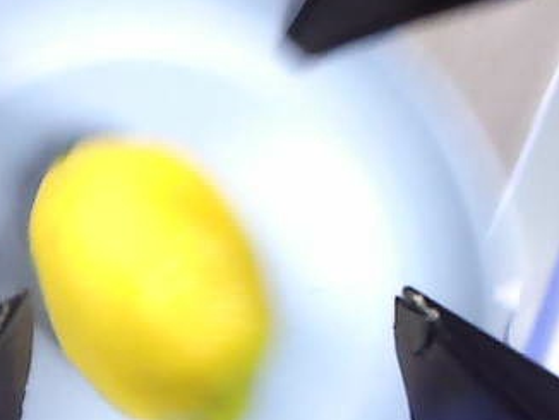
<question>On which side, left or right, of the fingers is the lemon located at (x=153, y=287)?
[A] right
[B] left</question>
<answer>B</answer>
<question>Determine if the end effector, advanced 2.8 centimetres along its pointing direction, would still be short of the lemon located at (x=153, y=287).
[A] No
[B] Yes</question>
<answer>B</answer>
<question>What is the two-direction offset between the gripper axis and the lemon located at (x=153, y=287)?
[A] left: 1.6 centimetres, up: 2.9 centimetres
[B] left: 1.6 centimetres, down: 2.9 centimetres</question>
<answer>B</answer>
